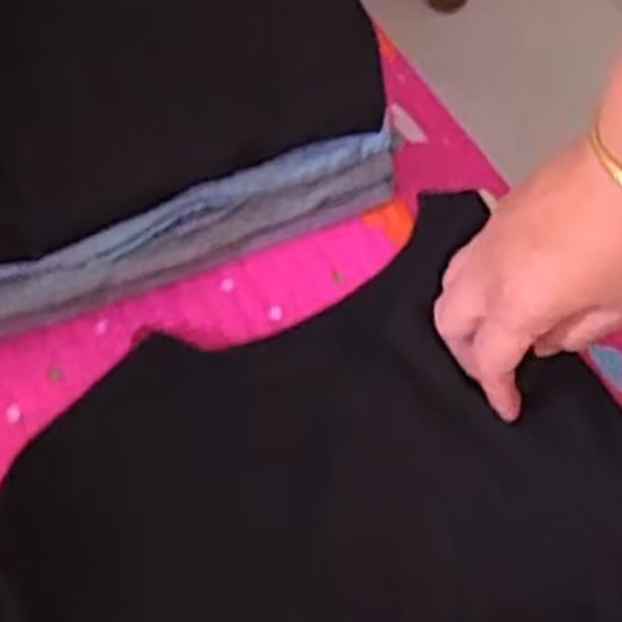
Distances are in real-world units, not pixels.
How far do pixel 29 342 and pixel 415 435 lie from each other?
0.20 meters

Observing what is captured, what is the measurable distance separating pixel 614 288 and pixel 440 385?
0.11 metres

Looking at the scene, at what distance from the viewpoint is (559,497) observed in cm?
51.9

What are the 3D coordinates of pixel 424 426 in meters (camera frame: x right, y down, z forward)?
(0.054, 0.055, 0.527)

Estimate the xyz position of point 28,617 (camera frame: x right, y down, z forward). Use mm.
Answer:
(-122, 130, 471)

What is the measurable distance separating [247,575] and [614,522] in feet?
0.56

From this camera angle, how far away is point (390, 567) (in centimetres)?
50.5

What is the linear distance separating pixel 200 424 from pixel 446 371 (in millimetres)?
123

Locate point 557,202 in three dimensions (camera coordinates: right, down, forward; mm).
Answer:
(105, -47, 457)

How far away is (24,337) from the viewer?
0.55 metres

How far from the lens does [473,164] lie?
2.151ft

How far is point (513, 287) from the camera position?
1.508ft

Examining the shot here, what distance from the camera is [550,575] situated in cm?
50.5

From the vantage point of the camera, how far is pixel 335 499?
514mm

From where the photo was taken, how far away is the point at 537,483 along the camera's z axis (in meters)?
0.52

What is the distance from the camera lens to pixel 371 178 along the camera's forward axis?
565 mm

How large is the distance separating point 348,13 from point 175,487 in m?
0.24

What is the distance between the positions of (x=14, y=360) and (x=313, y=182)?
178 mm
